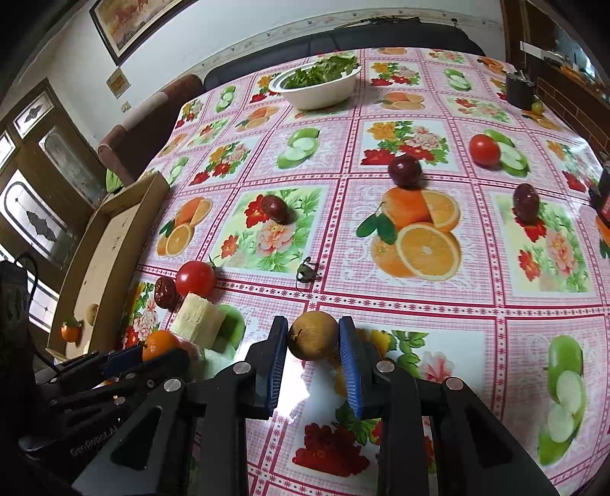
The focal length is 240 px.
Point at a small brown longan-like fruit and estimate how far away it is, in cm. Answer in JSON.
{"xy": [313, 334], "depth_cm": 10.9}
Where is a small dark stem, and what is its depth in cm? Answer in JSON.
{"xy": [307, 272], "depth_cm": 16.0}
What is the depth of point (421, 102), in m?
0.26
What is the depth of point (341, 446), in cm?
9.7
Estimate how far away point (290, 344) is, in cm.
11.2
